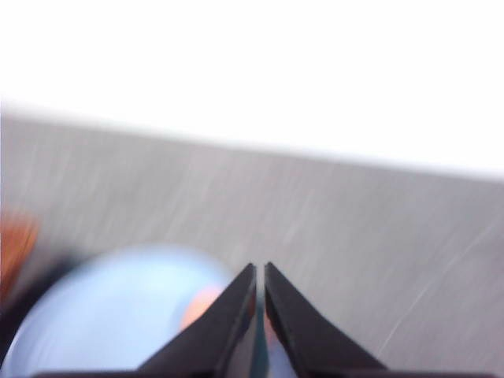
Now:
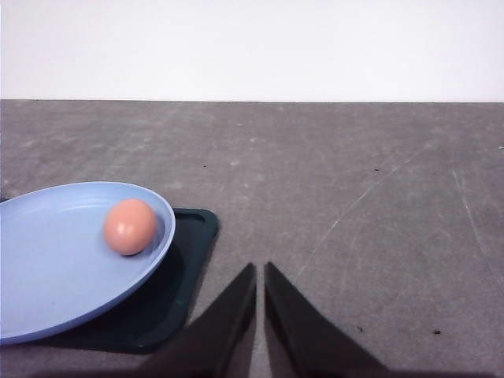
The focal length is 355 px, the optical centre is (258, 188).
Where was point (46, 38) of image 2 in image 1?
[112, 76]
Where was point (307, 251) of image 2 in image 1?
hidden
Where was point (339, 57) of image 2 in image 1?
[394, 126]
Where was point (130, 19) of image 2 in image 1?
[195, 68]
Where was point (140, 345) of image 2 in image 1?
out of view
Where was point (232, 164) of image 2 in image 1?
[286, 238]
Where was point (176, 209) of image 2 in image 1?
hidden
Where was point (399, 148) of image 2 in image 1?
[451, 238]
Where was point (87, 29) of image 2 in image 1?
[152, 73]
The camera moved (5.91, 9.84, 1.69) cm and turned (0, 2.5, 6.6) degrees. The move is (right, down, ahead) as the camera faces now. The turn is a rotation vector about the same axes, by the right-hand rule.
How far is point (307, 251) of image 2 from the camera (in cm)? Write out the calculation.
Same point in image 1: hidden, so can't triangulate
Depth by eye ≈ 32.6 cm
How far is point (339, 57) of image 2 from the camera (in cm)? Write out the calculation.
Same point in image 1: (394, 126)
Lens distortion: small
With the camera's turn undone = (394, 126) rotated by (0, -2.5, -6.6) degrees = (369, 113)
Shift in y = 113 - 57 = 56 px
Pixels from centre = 113 - 188 = -75 px
Depth = (focal length * move down - pixels from centre * move ahead) / shift = (355 * 9.84 - (-75) * 1.69) / 56 = (3493.2 - (-126.75)) / 56 = 3619.95 / 56 = 64.6 cm
